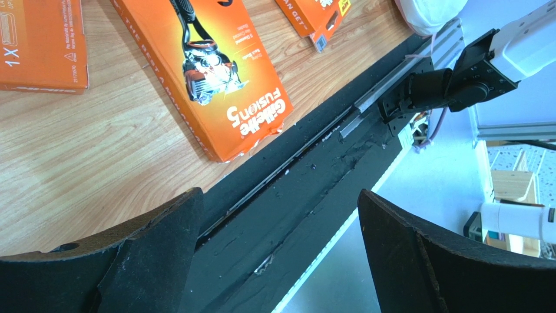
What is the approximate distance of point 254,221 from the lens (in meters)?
0.295

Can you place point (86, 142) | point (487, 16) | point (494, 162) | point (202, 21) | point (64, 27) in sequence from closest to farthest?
point (64, 27)
point (86, 142)
point (202, 21)
point (487, 16)
point (494, 162)

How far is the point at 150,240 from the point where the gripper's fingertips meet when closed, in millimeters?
73

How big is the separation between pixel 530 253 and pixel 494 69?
4.409 feet

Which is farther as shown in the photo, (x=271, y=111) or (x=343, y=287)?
(x=343, y=287)

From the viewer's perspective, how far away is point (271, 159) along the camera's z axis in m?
0.321

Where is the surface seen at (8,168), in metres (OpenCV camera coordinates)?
(-0.173, 0.006, 0.177)

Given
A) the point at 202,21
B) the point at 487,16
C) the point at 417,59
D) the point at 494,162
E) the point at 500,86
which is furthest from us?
the point at 494,162

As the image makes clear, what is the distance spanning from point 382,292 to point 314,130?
262 mm

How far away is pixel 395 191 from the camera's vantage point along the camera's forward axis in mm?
471

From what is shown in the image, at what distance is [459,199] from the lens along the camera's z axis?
66.1 centimetres

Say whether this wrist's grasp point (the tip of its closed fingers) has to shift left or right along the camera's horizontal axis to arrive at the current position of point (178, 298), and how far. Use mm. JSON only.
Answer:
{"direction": "left", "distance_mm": 42}

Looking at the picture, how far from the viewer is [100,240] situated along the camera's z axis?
7.9cm

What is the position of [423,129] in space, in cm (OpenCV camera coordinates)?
(26.5, -5.6, 52.4)

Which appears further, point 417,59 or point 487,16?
point 487,16

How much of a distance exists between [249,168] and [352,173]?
0.530 feet

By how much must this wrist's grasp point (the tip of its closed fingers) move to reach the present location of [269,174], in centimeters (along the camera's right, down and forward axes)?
(-1.3, -0.2, 17.1)

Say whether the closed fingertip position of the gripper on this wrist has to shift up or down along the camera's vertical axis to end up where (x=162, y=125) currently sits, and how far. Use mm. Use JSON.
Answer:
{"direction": "up", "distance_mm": 47}

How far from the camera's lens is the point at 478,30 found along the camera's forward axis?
639 millimetres

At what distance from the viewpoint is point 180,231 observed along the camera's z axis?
115 mm

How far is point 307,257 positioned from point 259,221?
86 millimetres

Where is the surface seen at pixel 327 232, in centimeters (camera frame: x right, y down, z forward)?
(5.9, 9.4, 36.3)

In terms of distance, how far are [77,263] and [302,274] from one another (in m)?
0.310

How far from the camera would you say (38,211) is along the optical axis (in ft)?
0.609

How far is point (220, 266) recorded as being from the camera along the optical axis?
0.270 meters

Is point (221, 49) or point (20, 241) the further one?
point (221, 49)
